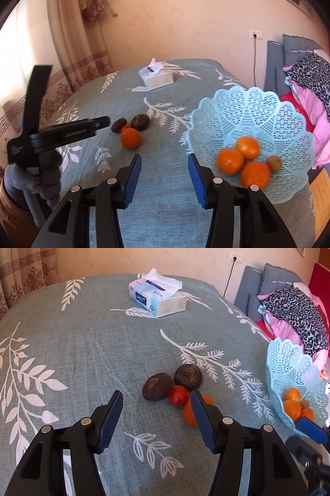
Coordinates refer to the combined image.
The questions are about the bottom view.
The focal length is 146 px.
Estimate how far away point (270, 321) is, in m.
1.050
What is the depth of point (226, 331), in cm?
31.3
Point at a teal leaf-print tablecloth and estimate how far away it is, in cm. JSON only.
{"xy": [75, 345], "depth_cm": 22.4}
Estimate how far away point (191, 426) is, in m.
0.163
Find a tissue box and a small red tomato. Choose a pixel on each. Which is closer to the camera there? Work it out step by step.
Tissue box: pixel (156, 298), depth ≈ 28.2 cm
Small red tomato: pixel (178, 395), depth ≈ 16.9 cm
Compare the depths: 16.9 < 28.2
Closer: small red tomato
